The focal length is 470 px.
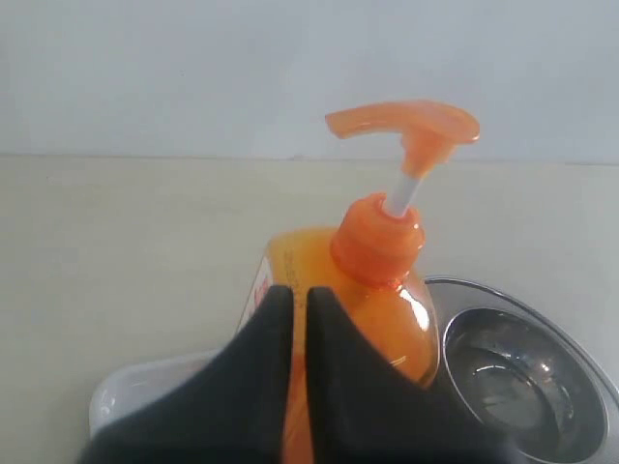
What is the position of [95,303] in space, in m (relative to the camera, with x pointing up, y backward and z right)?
(-0.083, -0.429, -0.190)

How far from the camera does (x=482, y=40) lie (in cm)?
66.9

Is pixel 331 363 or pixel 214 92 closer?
pixel 331 363

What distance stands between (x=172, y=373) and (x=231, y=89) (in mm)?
346

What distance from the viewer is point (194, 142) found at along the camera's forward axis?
627 mm

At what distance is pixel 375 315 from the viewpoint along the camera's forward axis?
8.24 inches

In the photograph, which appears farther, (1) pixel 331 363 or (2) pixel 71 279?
(2) pixel 71 279

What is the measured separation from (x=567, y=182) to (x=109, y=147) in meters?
0.806

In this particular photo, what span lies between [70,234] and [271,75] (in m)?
0.295

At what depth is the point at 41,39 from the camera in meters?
0.481

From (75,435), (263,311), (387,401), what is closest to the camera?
(387,401)

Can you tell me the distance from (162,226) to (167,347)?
0.524 feet

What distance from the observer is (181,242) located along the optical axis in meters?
0.518

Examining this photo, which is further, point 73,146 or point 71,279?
point 73,146

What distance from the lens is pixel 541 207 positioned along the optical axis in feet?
2.632

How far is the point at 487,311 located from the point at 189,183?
0.377 metres

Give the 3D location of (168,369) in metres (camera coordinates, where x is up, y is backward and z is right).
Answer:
(-0.130, -0.390, -0.113)

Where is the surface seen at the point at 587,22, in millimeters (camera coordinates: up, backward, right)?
(278, -711, 414)

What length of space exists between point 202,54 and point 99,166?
0.186 metres

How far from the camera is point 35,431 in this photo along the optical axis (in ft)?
1.095

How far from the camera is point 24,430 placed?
1.089 feet

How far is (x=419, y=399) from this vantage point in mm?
68

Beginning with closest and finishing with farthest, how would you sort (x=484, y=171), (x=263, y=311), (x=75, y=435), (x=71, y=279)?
1. (x=263, y=311)
2. (x=75, y=435)
3. (x=71, y=279)
4. (x=484, y=171)
